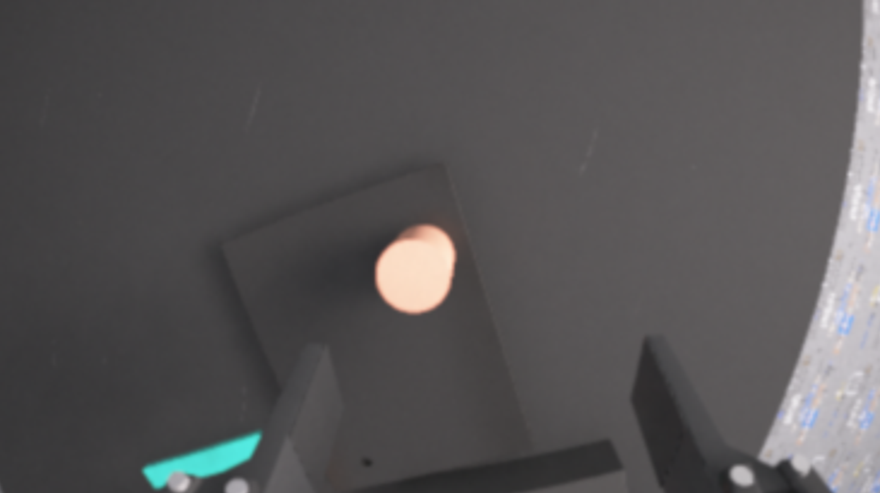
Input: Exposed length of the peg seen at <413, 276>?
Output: 38 mm
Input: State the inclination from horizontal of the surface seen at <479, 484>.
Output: 90 degrees
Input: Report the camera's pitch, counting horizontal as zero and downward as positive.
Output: 79 degrees
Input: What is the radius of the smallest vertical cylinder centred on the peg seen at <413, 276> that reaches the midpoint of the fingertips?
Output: 29 mm
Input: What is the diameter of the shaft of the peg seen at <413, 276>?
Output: 28 mm
